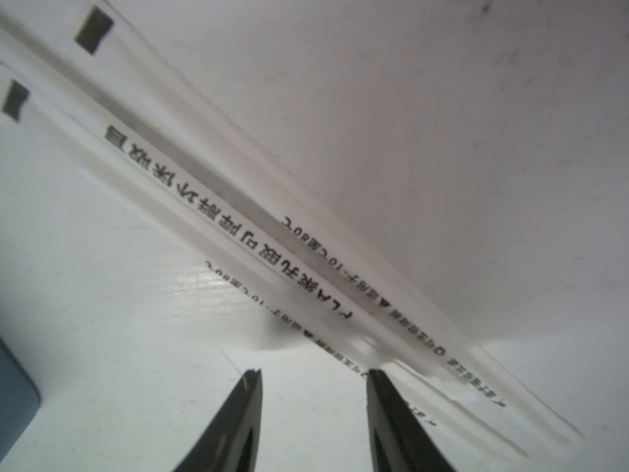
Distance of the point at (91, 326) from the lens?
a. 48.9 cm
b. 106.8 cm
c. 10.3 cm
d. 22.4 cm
c.
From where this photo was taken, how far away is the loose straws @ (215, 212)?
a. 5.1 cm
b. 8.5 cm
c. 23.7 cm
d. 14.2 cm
b.
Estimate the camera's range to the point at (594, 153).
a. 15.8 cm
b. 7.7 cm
b.
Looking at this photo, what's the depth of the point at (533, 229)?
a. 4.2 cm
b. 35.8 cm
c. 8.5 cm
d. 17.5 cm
c.
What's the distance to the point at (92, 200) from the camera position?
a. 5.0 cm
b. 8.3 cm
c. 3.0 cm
b.
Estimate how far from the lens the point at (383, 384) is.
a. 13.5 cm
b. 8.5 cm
b.
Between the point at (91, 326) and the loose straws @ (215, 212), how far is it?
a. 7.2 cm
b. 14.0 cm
a.
